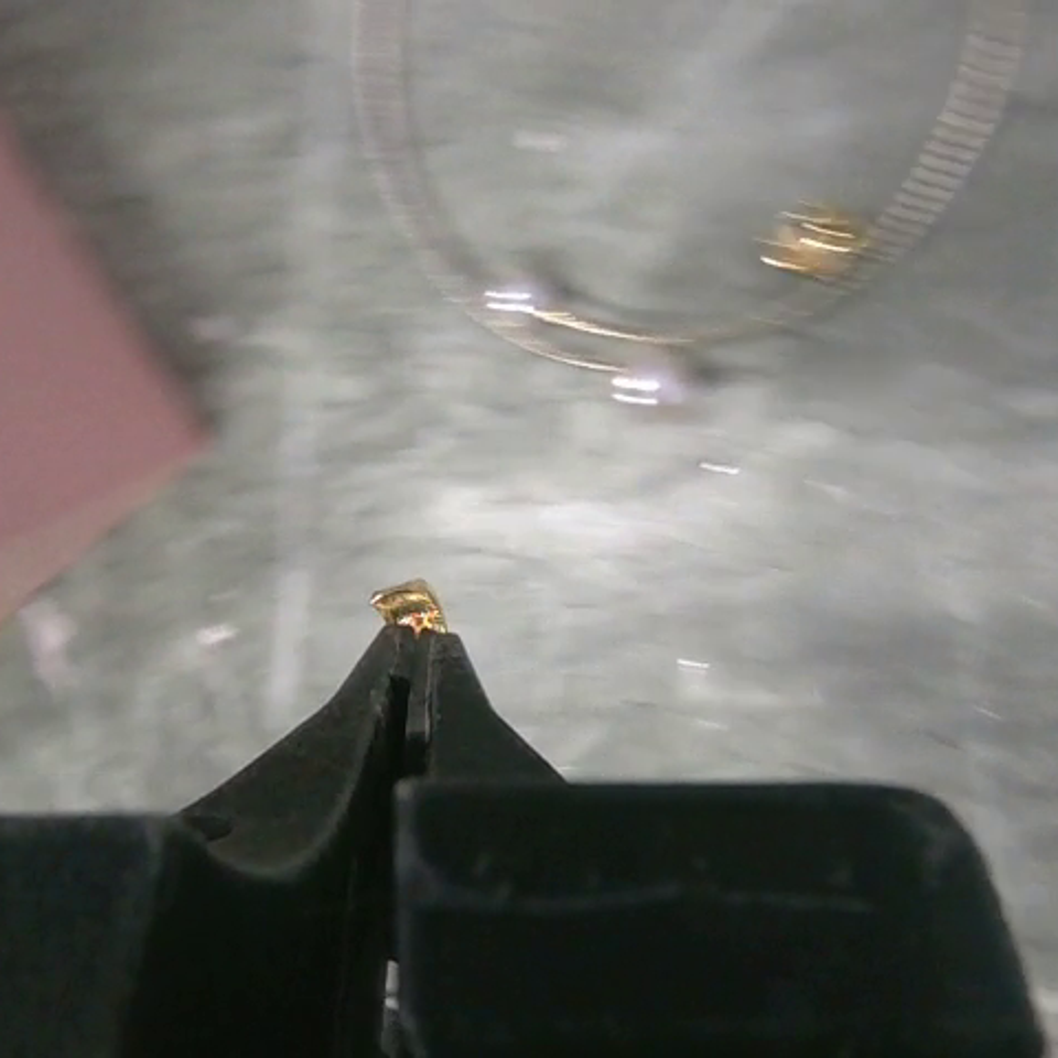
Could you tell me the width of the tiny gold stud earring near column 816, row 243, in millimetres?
15 mm
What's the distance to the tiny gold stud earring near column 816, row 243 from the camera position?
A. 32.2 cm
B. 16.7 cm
B
